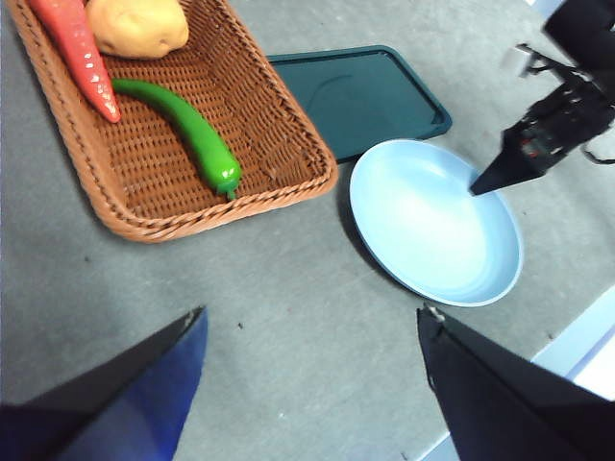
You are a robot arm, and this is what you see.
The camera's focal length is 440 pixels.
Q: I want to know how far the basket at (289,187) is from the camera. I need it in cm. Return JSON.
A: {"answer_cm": 34}
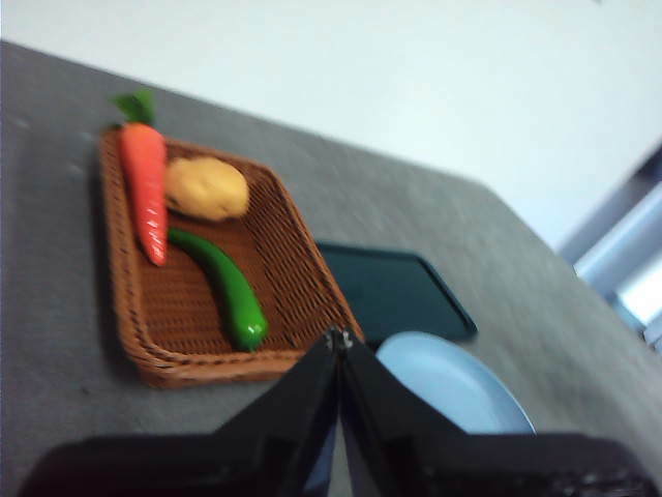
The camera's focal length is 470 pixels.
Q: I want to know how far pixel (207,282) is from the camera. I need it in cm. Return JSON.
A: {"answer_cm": 43}
